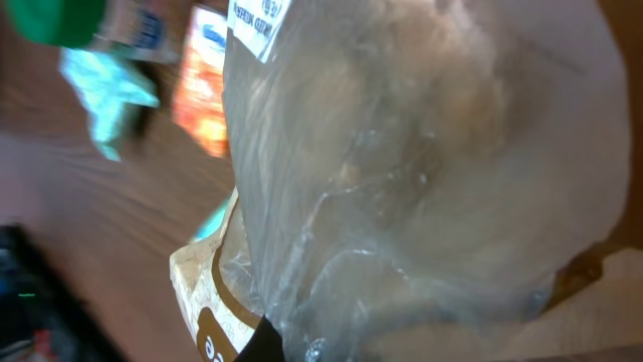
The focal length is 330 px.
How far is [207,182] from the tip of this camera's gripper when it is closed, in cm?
17.6

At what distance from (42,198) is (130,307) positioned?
8.39 inches

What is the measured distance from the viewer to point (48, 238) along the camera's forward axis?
428 mm

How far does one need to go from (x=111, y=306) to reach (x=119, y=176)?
0.512ft

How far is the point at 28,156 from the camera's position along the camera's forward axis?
42.5 cm

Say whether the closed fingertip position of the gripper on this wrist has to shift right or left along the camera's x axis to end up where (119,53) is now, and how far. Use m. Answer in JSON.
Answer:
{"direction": "left", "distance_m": 0.125}

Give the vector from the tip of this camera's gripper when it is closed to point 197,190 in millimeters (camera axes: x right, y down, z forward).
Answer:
(-95, -26, 160)

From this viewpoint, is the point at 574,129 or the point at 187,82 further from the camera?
the point at 187,82

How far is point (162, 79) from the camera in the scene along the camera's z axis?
257 mm

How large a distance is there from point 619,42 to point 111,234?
406 millimetres

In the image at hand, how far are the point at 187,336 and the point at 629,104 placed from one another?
333mm

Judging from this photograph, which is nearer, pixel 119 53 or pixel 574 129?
pixel 574 129

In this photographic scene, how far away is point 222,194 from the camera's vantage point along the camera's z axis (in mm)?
240

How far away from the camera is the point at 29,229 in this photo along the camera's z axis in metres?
0.461

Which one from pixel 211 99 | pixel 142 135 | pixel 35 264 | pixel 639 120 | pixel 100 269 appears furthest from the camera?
pixel 35 264

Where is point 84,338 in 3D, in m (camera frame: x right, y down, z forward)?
(-0.271, 0.184, 0.374)

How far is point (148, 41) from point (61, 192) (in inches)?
11.55

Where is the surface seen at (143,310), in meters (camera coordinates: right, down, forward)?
(-0.176, 0.131, 0.324)

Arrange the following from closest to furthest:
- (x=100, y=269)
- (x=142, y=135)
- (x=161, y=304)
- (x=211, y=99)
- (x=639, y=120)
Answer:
(x=639, y=120) → (x=211, y=99) → (x=142, y=135) → (x=161, y=304) → (x=100, y=269)

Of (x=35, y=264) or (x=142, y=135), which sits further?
(x=35, y=264)

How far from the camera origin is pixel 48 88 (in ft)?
1.195

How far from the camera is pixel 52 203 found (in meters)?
0.406

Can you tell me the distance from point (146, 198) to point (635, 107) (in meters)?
0.325

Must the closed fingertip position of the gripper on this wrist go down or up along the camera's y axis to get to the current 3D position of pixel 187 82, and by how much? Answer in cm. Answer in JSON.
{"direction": "up", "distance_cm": 9.4}

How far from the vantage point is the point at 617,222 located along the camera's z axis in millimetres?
124

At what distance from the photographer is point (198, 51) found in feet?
0.623

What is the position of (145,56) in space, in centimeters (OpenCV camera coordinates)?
(-11.4, -8.1, 21.3)
